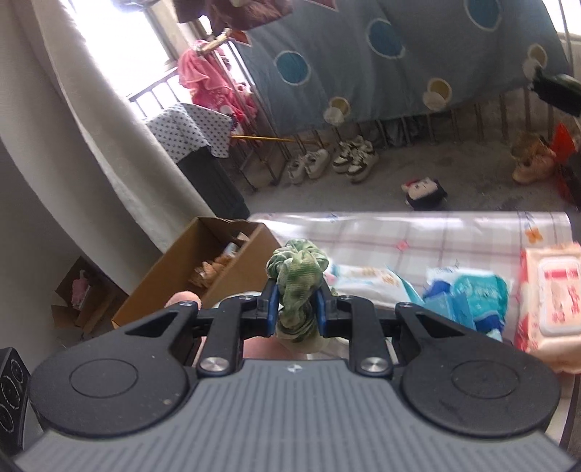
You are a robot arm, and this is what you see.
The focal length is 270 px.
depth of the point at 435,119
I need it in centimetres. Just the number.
128.2
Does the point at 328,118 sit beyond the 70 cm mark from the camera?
yes
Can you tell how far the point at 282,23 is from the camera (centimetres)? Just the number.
126.8
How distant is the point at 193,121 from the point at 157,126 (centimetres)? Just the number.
19.3
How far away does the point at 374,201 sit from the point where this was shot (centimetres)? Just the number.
128.4
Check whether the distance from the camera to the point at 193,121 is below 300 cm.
yes
